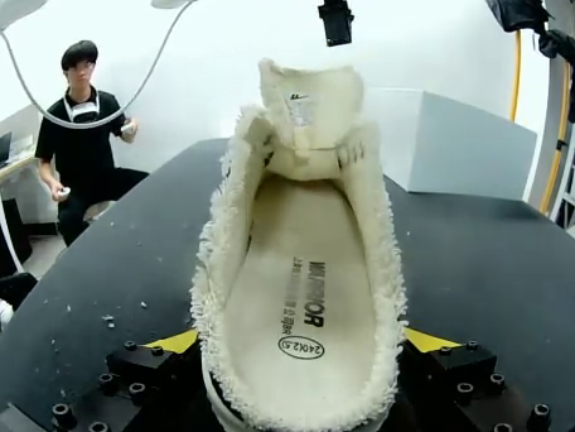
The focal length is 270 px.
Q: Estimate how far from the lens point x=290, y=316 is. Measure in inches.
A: about 4.2 in
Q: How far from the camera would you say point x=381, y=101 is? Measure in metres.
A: about 0.397 m
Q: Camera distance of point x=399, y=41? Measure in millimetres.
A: about 1104 mm
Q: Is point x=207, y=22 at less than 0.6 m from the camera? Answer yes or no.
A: no
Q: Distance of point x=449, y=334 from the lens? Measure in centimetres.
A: about 12.1 cm
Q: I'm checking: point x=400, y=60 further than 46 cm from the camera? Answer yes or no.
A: yes
